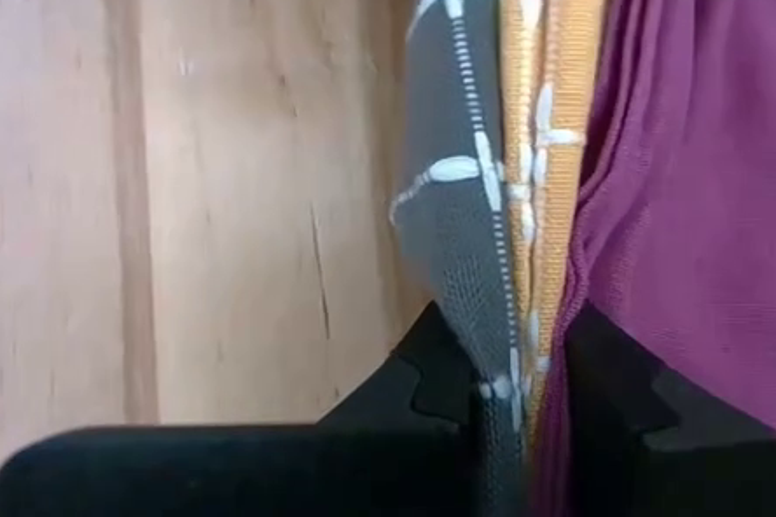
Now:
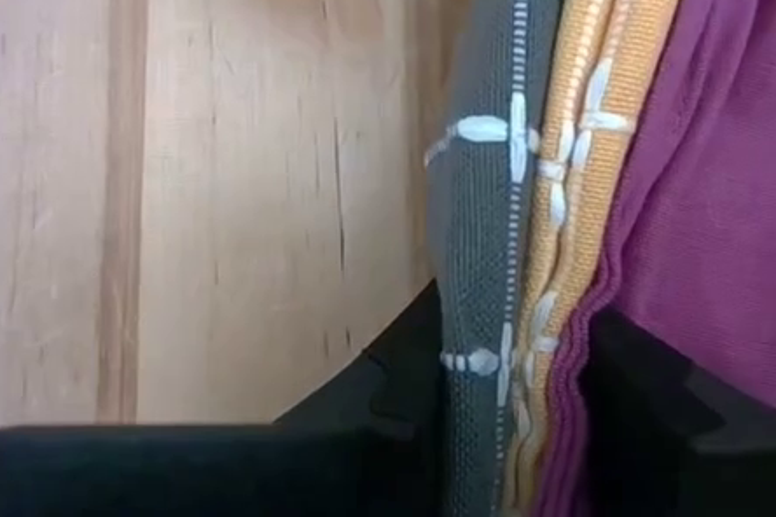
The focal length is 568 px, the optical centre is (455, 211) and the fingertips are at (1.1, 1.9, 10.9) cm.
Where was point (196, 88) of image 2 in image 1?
[192, 193]
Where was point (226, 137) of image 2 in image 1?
[219, 233]
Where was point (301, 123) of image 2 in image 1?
[281, 209]
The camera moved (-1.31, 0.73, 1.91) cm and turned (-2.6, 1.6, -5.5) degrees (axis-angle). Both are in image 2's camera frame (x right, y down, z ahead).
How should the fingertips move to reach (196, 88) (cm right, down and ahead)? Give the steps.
In image 1: (192, 193)
Lens distortion: small
Without the rotation = (192, 193) rotated by (2.6, -1.6, 5.5) degrees = (176, 140)
Parallax in y = 140 − 88 = 52 px
Pixels from centre = 140 − 211 = -71 px
Depth = (focal length × move down − pixels from centre × move ahead) ÷ parallax = (568 × 0.73 − (-71) × 1.91) ÷ 52 = (414.64 − (-135.61)) ÷ 52 = 550.25 ÷ 52 = 10.6 cm
Right of the camera = (x − centre x) × depth ÷ focal length = (196 − 455) × 10.6 ÷ 568 = -4.8 cm
Down from the camera = (y − centre y) × depth ÷ focal length = (88 − 211) × 10.6 ÷ 568 = -2.3 cm
From the fingertips = (right, down, depth) − fingertips = (-4.8, -2.3, 10.6) − (1.1, 1.9, 10.9) = (-5.9, -4.2, -0.3) cm
Is that point where the fingertips would close? no
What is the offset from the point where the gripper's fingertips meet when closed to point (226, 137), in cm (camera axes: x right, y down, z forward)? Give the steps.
In image 1: (219, 233)
Lens distortion: small
Without the rotation = (219, 233) rotated by (2.6, -1.6, 5.5) degrees = (200, 184)
Parallax in y = 184 − 137 = 47 px
Pixels from centre = 184 − 211 = -27 px
Depth = (focal length × move down − pixels from centre × move ahead) ÷ parallax = (568 × 0.73 − (-27) × 1.91) ÷ 47 = (414.64 − (-51.57)) ÷ 47 = 466.21 ÷ 47 = 9.9 cm
Right of the camera = (x − centre x) × depth ÷ focal length = (226 − 455) × 9.9 ÷ 568 = -4.0 cm
Down from the camera = (y − centre y) × depth ÷ focal length = (137 − 211) × 9.9 ÷ 568 = -1.3 cm
From the fingertips = (right, down, depth) − fingertips = (-4.0, -1.3, 9.9) − (1.1, 1.9, 10.9) = (-5.1, -3.2, -1.0) cm
Is that point where the fingertips would close? no
